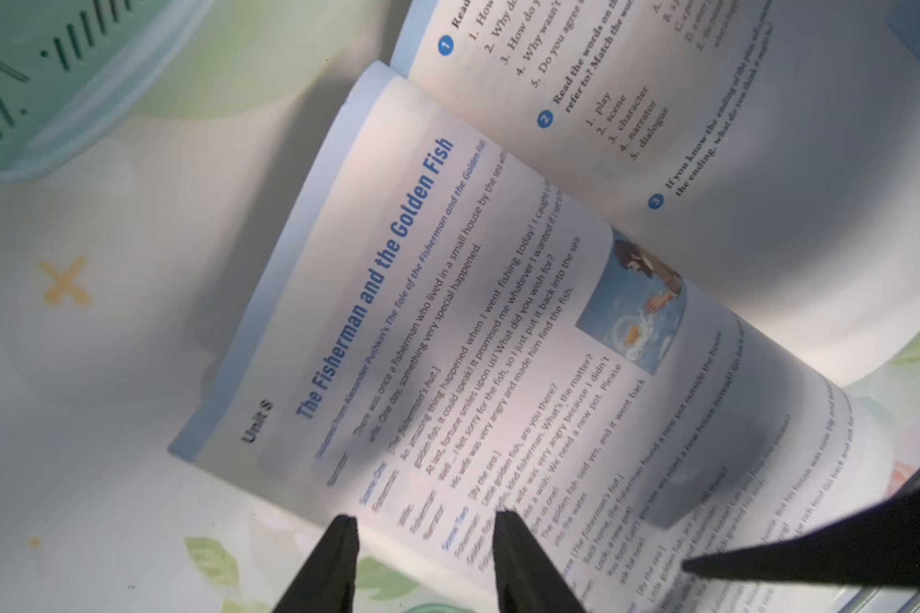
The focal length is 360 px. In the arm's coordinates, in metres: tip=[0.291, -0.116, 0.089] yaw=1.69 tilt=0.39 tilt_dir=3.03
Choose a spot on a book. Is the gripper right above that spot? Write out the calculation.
Book: pixel (477, 357)
Going straight down, the gripper lands at: (422, 438)
Offset right in the image ≈ 0.019 m
Offset up in the image ≈ 0.028 m
Image right, in the arm's axes = (cos(yaw), sin(yaw)) = (cos(1.69), sin(1.69)) = (-0.119, 0.993)
Image up, in the arm's axes = (-sin(yaw), cos(yaw)) = (-0.993, -0.119)
Move = offset right · image right + offset up · image up = 0.019 · (-0.119, 0.993) + 0.028 · (-0.993, -0.119) = (-0.030, 0.016) m
Target = tip + move = (0.291, -0.116) + (-0.030, 0.016) = (0.261, -0.100) m
Distance to move = √((-0.030)² + 0.016²) = 0.034 m
Lined up (within 0.02 m)? 0.034 ≥ 0.02, so no
